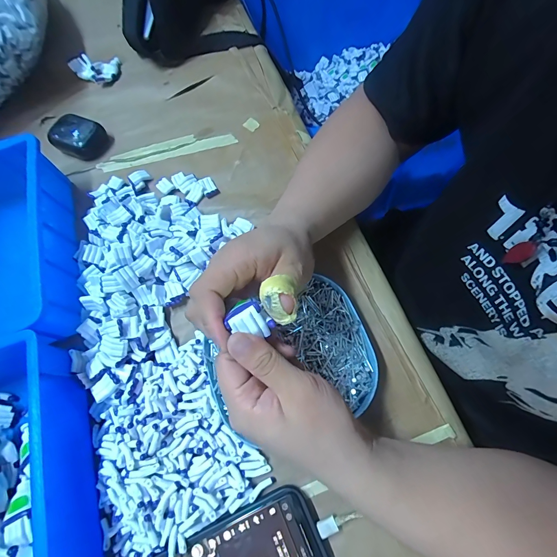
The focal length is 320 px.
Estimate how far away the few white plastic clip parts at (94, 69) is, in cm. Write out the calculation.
Opposite edges: (67, 65), (121, 71)
True span ≈ 8.2 cm
Span in pixels = √((121 − 67)² + (71 − 65)²) = 54 px
Depth = focal length × true span / span in pixels = 320 × 8.2 / 54 = 48.6 cm
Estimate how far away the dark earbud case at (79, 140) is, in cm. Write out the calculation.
Opposite edges: (51, 126), (108, 149)
True span ≈ 8.5 cm
Span in pixels = √((108 − 51)² + (149 − 126)²) = 61 px
Depth = focal length × true span / span in pixels = 320 × 8.5 / 61 = 44.6 cm
